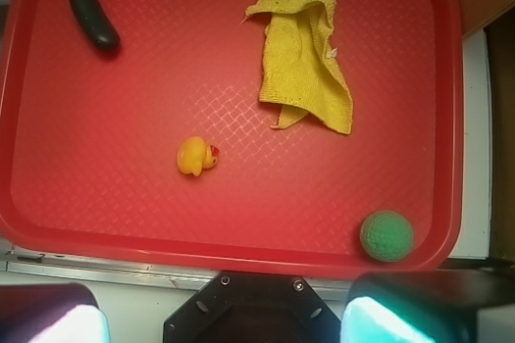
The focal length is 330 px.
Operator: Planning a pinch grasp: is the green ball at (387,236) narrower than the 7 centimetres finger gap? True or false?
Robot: True.
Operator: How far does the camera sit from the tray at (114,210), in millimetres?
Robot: 282 millimetres.
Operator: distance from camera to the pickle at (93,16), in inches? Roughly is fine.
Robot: 11 inches.
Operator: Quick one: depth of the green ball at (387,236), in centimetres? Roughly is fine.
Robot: 25 centimetres.
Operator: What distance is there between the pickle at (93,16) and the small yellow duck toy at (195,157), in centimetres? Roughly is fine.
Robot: 15 centimetres.
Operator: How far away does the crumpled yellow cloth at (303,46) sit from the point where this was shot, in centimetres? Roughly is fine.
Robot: 28 centimetres.
